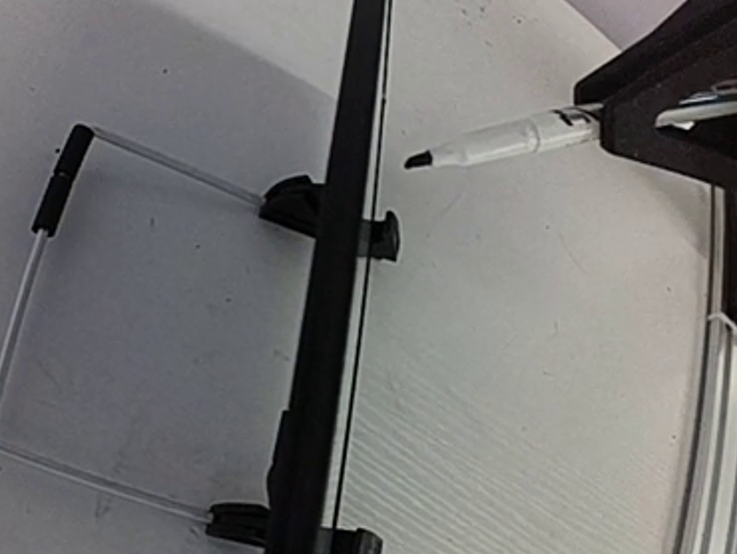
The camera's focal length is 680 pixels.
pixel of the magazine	No magazine in view
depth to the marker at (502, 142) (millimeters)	170
